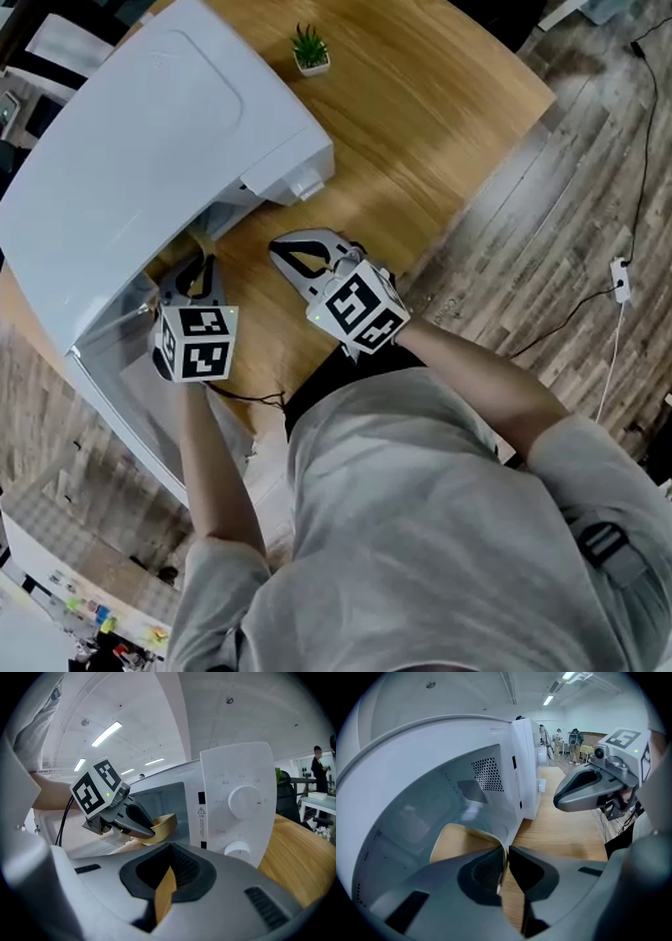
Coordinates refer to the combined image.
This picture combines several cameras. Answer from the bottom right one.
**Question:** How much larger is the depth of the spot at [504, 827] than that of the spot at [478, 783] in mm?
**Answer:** 33 millimeters

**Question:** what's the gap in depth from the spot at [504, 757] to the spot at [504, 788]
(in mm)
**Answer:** 39 millimeters

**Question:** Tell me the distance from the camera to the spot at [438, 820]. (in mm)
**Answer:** 246 millimeters

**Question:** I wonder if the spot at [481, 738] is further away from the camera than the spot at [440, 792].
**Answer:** nope

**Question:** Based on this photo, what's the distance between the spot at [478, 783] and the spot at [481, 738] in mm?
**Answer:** 112 millimeters

